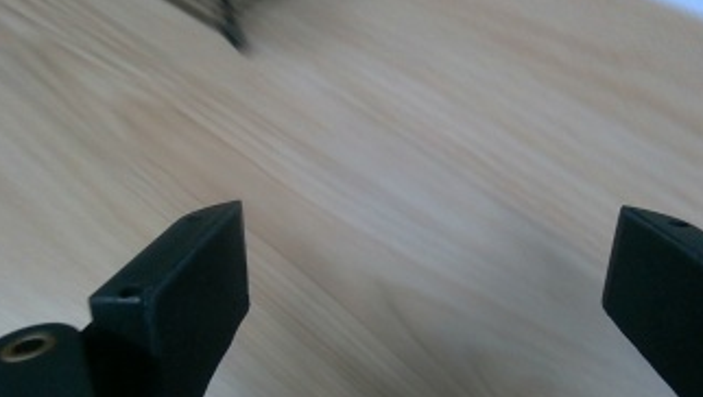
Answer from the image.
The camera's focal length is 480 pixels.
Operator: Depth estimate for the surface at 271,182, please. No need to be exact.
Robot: 168 millimeters
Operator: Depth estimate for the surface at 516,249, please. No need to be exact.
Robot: 147 millimeters
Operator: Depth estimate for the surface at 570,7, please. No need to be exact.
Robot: 199 millimeters
